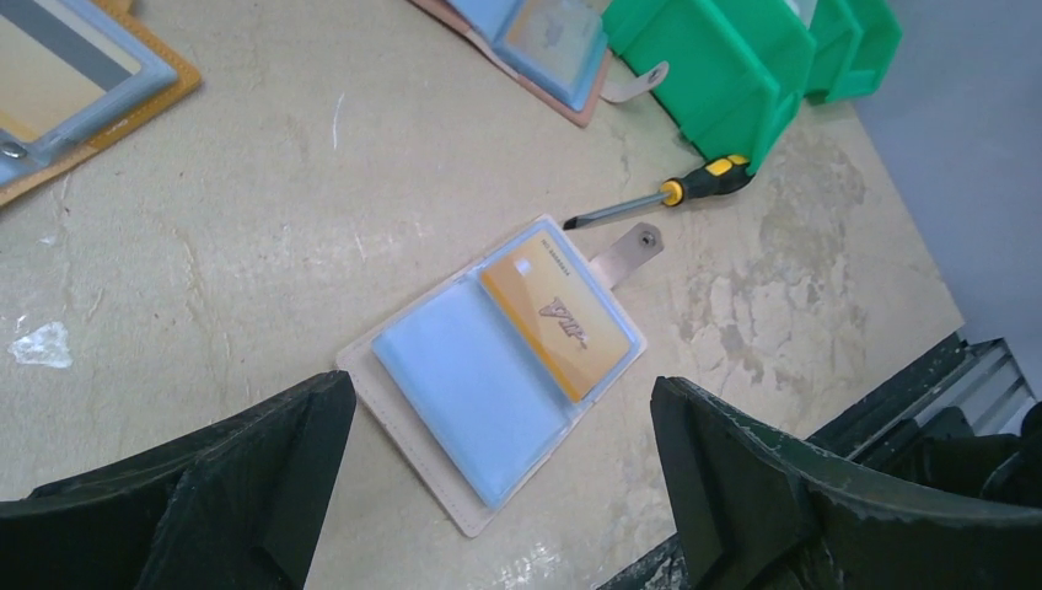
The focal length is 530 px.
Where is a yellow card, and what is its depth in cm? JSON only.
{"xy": [552, 306], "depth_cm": 29.1}
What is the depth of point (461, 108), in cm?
32.4
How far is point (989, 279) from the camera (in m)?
0.61
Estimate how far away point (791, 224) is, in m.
0.48
